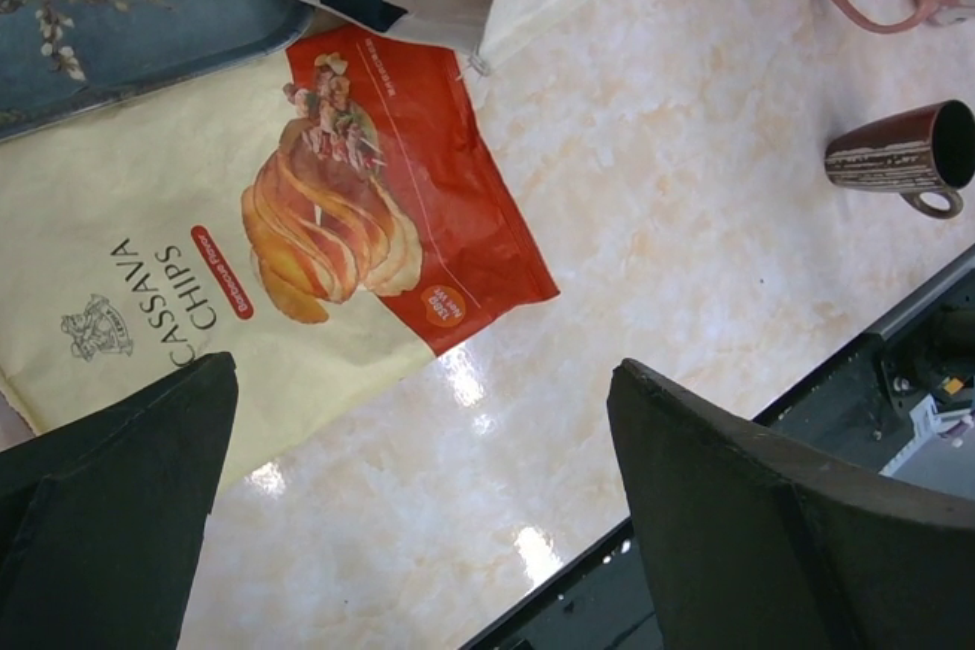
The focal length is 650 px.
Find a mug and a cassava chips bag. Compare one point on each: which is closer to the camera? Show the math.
Mug: at (908, 157), depth ≈ 47.8 cm
Cassava chips bag: at (263, 216), depth ≈ 32.9 cm
Compare the depths: 32.9 < 47.8
Answer: cassava chips bag
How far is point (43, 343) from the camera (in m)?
0.287
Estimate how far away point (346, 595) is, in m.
0.375
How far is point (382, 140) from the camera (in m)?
0.349
